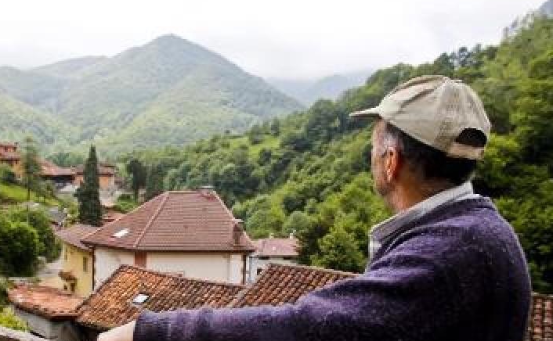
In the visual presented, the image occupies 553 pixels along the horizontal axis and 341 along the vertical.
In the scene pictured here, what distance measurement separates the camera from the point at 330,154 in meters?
81.6

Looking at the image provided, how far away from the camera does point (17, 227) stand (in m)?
34.4

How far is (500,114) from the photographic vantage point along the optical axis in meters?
56.3

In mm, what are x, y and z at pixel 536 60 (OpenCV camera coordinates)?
(27383, -11575, 59424)

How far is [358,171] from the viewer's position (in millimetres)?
68537

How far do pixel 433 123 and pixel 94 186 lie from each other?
5629 centimetres

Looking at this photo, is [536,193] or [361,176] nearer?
[536,193]

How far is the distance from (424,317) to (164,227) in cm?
2429

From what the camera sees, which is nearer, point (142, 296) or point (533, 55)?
point (142, 296)

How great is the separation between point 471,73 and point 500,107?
1026 inches

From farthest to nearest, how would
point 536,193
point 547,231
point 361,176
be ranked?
point 361,176, point 536,193, point 547,231

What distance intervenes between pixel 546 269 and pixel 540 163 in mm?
18083

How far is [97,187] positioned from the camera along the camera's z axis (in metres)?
55.2

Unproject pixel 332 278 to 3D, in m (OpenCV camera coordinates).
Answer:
(1.54, 3.12, 14.36)

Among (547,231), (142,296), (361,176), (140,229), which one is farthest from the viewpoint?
(361,176)

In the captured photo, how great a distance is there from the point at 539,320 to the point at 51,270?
122 ft

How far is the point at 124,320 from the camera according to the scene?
49.4 feet

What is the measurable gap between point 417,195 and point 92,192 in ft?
180

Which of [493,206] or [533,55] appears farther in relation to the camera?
[533,55]

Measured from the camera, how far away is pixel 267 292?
14.7 meters

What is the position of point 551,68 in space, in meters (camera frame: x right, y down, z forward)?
(27.90, -10.33, 57.43)

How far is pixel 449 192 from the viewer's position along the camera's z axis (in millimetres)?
1346

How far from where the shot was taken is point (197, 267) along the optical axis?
24.1m
